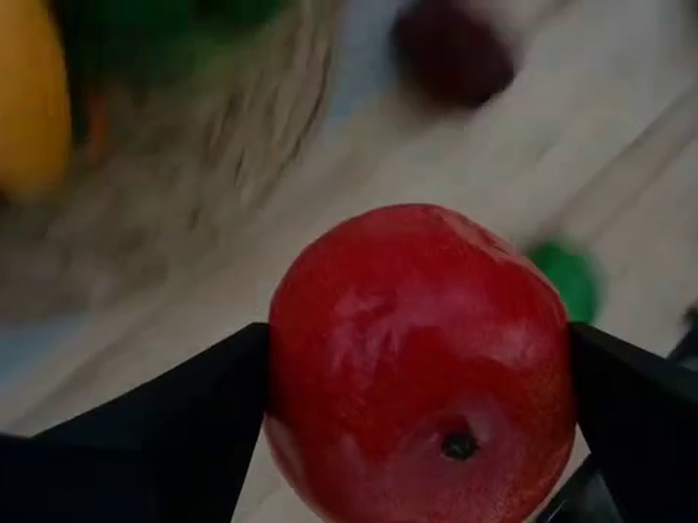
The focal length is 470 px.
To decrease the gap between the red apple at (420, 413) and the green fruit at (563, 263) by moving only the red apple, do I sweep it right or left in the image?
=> Right
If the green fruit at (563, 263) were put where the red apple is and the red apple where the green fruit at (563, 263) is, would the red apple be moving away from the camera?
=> Yes
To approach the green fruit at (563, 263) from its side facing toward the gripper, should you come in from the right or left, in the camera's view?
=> Left
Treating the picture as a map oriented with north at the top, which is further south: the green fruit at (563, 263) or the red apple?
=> The red apple
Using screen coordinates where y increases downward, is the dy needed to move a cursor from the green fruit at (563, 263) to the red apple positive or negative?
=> Positive
